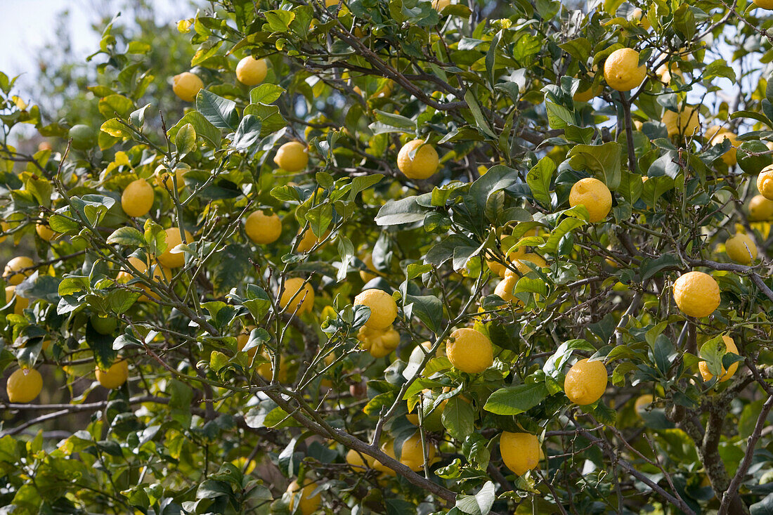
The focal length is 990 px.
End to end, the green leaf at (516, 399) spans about 0.1 meters.
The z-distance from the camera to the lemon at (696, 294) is 1.4 meters.
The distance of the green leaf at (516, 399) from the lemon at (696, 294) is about 0.3 meters.
